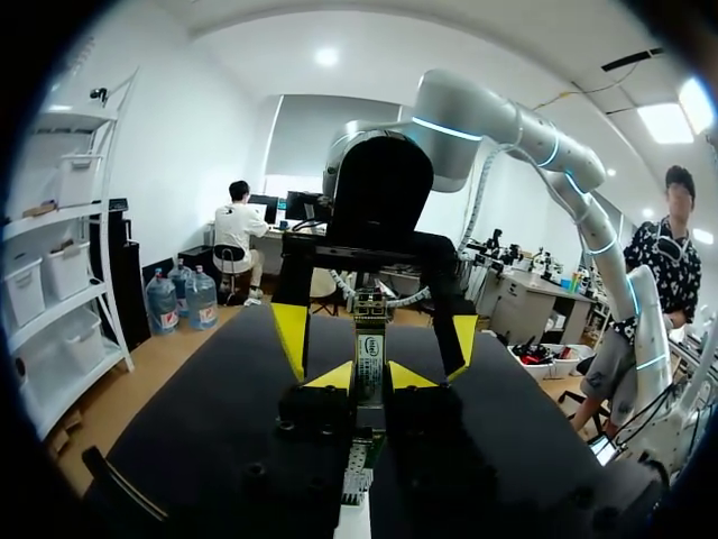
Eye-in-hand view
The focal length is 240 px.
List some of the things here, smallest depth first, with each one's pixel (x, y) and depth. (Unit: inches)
- white storage bin: [539, 372], 54.6 in
- large plastic water bottle: [201, 291], 56.5 in
- large plastic water bottle: [180, 274], 58.1 in
- gray workbench: [523, 308], 62.1 in
- gray window blind: [305, 127], 101.2 in
- black computer monitor: [270, 203], 105.9 in

